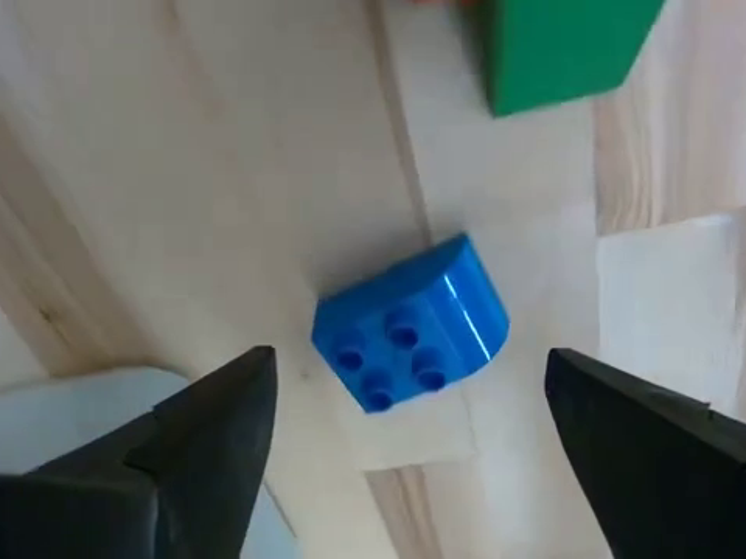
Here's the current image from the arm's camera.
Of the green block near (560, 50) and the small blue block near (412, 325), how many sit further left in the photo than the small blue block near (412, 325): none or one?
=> none
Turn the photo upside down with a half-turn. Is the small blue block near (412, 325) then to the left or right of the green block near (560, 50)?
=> right
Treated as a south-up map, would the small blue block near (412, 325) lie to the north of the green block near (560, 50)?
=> yes
